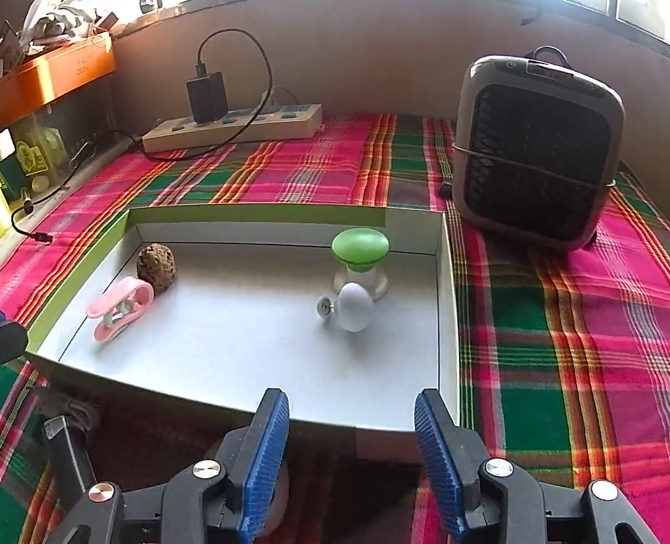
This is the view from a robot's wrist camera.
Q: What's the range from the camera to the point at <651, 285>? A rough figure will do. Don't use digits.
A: Two hundred fourteen millimetres.
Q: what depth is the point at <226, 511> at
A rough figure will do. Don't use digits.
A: Sixty-five millimetres.
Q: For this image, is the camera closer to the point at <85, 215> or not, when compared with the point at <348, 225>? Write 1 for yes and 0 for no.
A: 0
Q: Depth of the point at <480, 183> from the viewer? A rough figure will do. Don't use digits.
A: Two hundred thirty-nine millimetres.
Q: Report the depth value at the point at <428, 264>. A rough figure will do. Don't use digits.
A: Two hundred thirty-eight millimetres.
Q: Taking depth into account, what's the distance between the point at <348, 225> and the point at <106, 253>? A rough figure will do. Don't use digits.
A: One hundred eighty-three millimetres.
